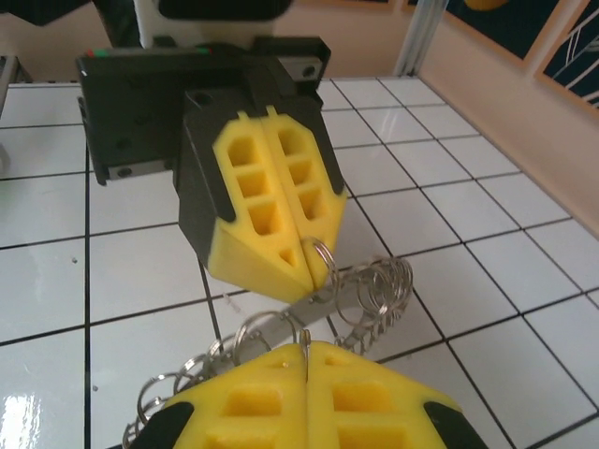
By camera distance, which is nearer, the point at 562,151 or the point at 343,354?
the point at 343,354

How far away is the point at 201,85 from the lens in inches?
5.19

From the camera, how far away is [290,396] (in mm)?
66

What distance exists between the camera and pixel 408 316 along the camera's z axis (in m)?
0.357

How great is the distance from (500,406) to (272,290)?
0.286 m

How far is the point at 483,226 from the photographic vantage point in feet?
1.527

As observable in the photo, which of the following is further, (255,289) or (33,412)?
(33,412)

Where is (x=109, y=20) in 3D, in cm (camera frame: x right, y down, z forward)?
(-9.0, -9.9, 17.3)

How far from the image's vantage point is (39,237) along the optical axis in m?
0.351

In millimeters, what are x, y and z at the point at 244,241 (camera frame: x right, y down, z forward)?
(-17, 4, 115)

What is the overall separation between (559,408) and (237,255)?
0.347 m

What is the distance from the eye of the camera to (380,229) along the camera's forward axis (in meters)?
0.432

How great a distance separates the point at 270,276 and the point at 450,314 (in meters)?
0.300

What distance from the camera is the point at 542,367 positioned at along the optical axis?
1.123 ft

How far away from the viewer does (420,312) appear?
14.26 inches

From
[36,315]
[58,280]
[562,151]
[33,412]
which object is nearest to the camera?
[33,412]

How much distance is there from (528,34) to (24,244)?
2.384 ft
